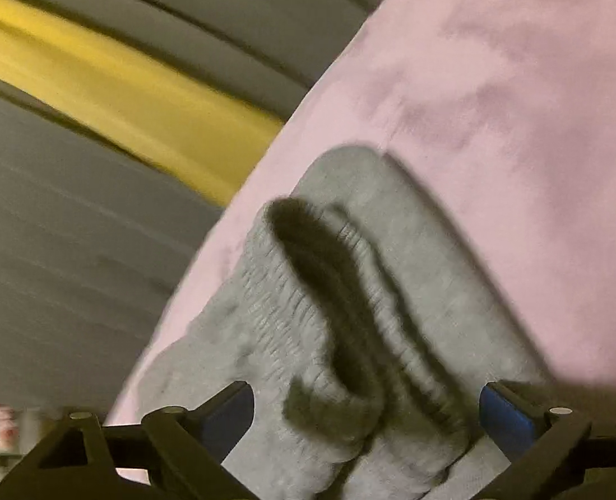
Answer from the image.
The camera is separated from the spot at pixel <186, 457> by 0.072 m.
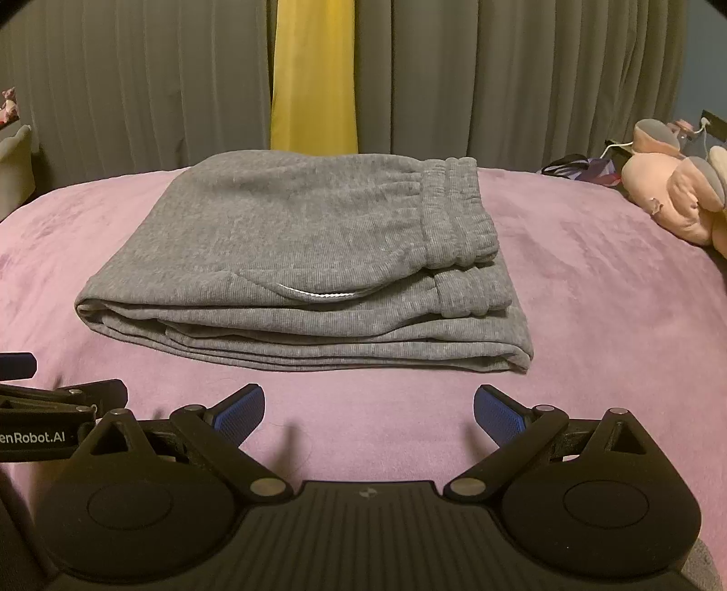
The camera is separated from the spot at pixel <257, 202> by 0.288 m.
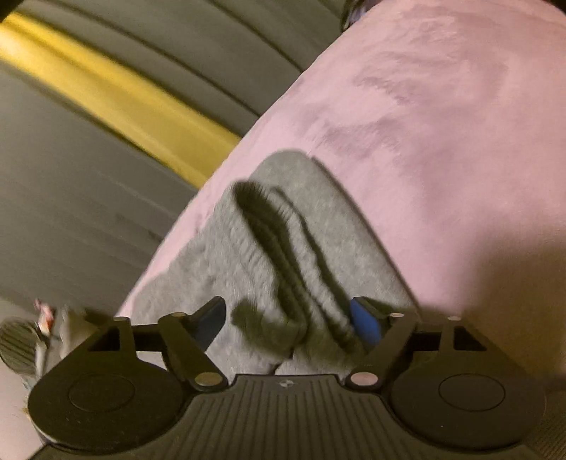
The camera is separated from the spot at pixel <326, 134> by 0.279 m.
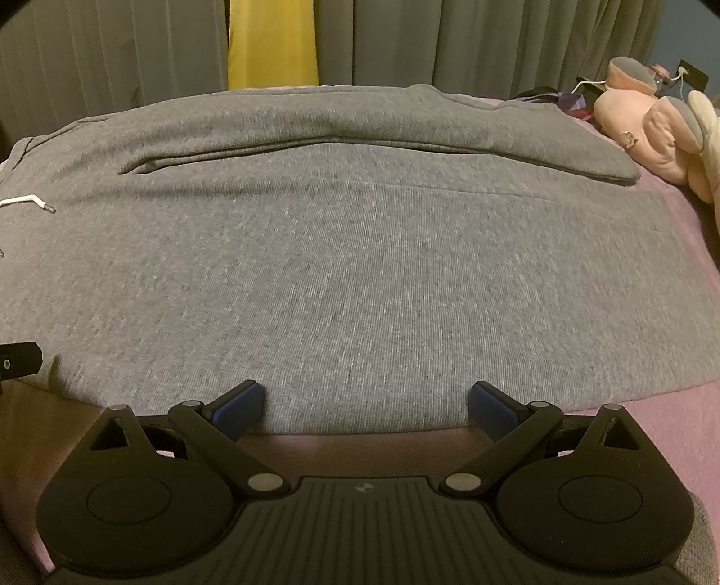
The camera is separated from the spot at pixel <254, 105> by 0.253 m.
